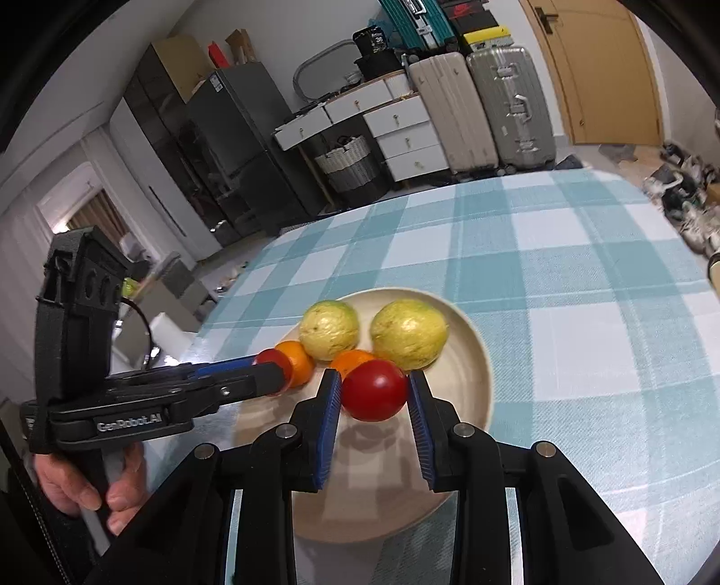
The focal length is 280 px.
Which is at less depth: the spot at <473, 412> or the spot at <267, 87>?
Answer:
The spot at <473, 412>.
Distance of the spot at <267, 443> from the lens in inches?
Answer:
2.8 in.
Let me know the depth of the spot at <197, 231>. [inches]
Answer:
98.5 in.
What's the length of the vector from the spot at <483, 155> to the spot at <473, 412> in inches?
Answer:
60.3 in.
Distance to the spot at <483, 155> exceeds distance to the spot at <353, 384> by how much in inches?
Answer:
44.6 in.
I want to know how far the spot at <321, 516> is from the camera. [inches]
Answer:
5.4 in.
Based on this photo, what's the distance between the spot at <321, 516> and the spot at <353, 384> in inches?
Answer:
4.0 in.
